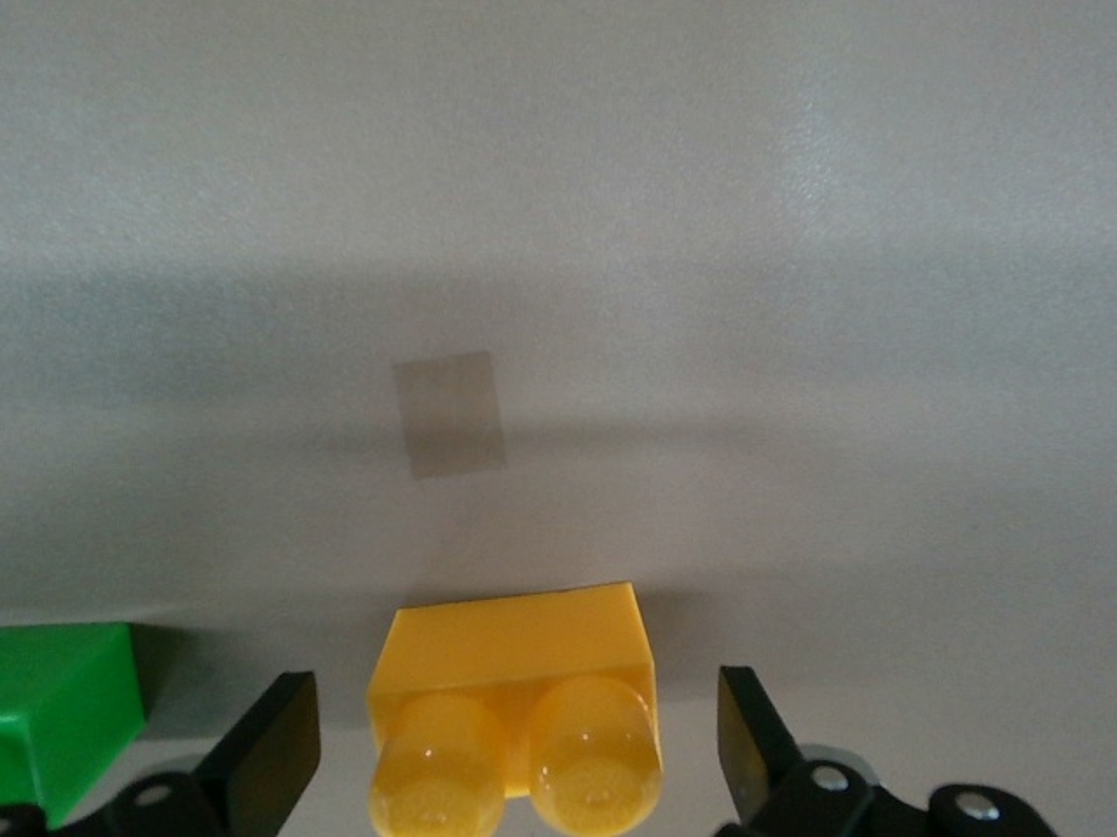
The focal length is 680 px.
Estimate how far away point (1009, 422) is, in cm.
17.7
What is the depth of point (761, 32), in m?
0.15
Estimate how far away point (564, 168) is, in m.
0.16
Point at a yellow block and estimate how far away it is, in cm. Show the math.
Pixel: (517, 696)
Endpoints: (370, 713), (655, 709)
Size in pixels = sqrt((655 - 370)**2 + (713 - 709)**2) = 285 px
Actual size ~ 6.3 cm
Distance from the camera = focal length * actual size / size in pixels = 680 * 6.3 / 285 = 15.0 cm
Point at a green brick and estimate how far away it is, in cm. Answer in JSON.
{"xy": [72, 710], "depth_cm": 15.5}
